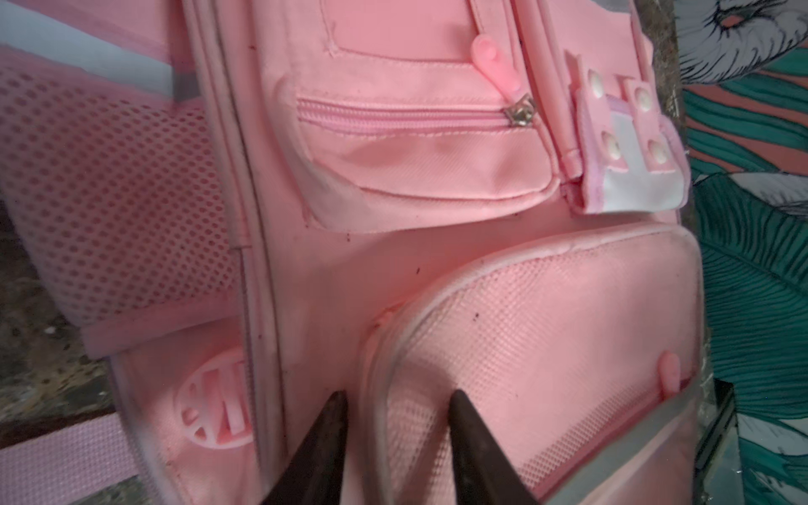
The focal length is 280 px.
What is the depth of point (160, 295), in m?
0.120
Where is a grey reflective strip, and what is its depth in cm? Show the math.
Position in the image: (141, 74)
Edge pixels: (89, 73), (102, 40)
Span in the image = √((102 − 89)² + (73 − 40)²) = 35 px
Physical span ≈ 1.3 cm
Depth = focal length × physical span / span in the image = 280 × 1.3 / 35 = 10.4 cm
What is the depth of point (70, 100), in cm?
10.4
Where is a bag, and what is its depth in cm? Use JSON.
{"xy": [377, 211], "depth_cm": 9.0}
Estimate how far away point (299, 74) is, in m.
0.085
